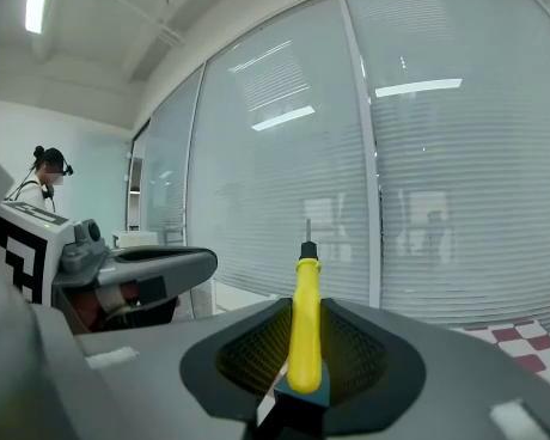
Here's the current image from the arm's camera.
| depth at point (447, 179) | 35.0 centimeters |
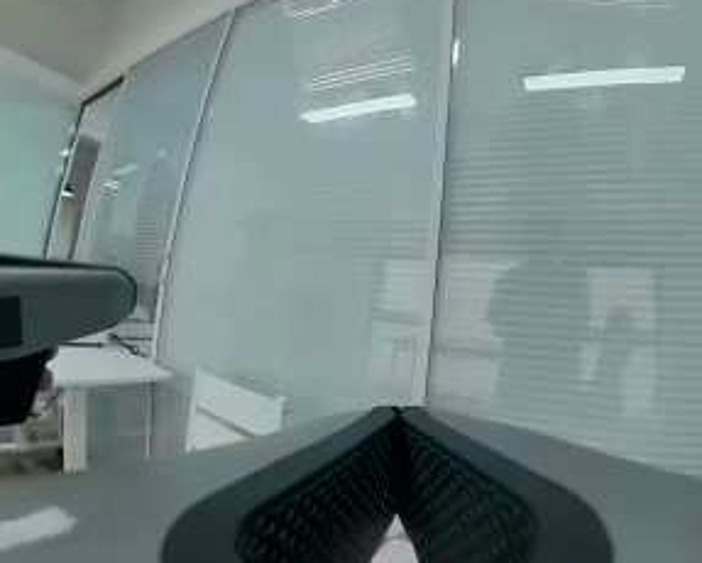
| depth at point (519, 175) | 72.4 centimeters |
